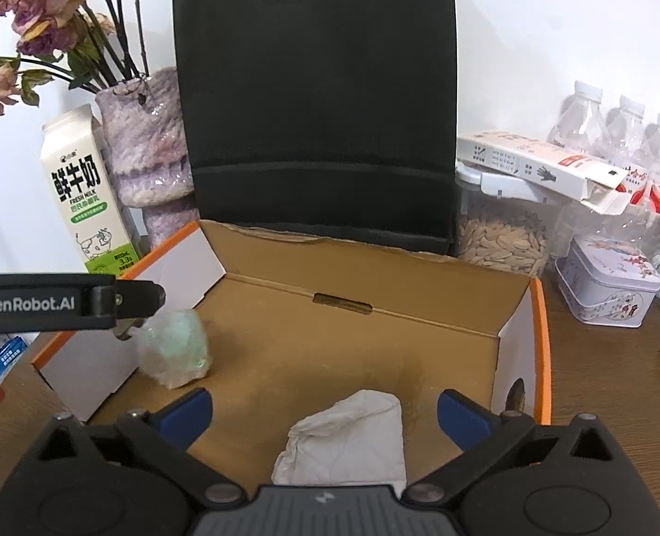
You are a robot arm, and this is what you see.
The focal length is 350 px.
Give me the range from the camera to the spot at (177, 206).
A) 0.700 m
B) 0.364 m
B
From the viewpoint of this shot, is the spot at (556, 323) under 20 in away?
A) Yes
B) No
A
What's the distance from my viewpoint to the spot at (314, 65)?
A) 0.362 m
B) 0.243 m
B
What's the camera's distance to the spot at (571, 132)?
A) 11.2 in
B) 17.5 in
A
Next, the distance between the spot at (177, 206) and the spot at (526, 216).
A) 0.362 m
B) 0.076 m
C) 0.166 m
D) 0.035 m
A
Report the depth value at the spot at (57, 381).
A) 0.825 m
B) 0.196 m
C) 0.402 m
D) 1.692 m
B
